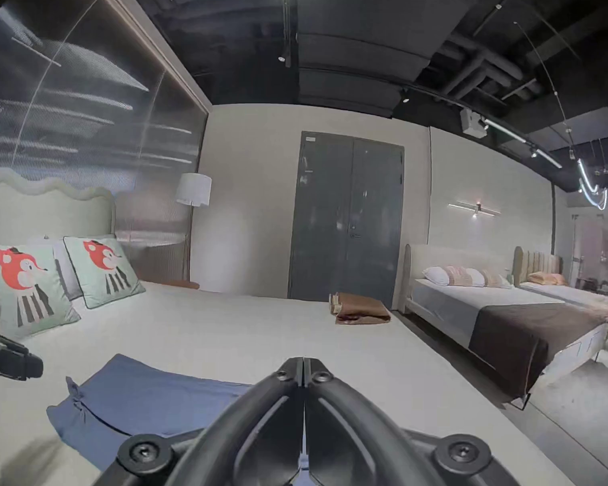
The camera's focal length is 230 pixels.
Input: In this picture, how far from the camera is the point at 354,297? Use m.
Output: 1.196
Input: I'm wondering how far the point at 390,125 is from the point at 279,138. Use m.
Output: 1.583
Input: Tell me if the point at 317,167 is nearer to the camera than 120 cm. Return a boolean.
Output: false
